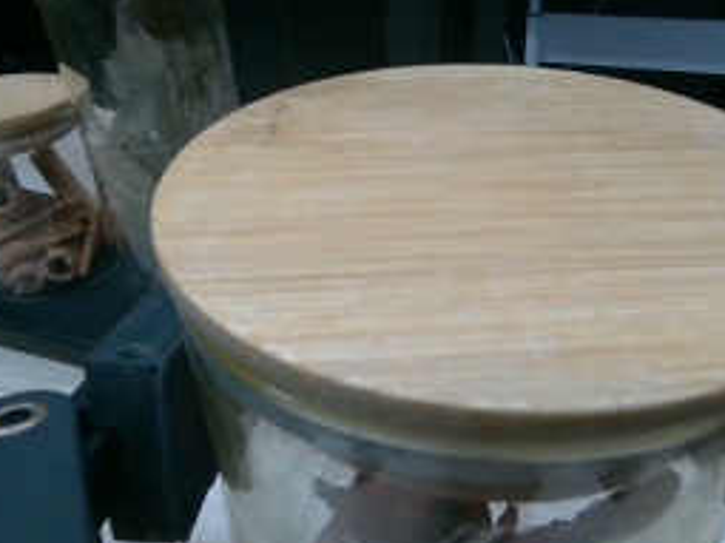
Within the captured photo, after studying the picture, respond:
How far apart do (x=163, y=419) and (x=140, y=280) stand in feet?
0.760

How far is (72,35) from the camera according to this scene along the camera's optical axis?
0.220 meters

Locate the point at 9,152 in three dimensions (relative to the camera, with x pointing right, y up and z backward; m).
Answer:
(-0.143, 0.049, -0.258)

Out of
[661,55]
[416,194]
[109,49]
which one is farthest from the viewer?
[661,55]

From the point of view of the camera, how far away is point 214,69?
0.798 ft

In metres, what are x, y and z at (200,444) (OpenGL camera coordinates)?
(-0.020, -0.022, -0.079)

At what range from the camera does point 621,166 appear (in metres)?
0.074

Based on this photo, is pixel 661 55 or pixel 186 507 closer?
pixel 186 507

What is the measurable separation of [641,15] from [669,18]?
8.1cm

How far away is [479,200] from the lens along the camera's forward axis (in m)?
0.068

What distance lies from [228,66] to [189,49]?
0.025m

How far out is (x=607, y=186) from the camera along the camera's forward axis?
0.229ft

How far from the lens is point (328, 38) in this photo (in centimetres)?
185.0

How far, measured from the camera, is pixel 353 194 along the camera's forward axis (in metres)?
0.070

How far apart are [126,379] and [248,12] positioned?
1.718 m

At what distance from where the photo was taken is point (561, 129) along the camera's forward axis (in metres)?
0.083

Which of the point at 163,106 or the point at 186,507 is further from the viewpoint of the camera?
the point at 163,106
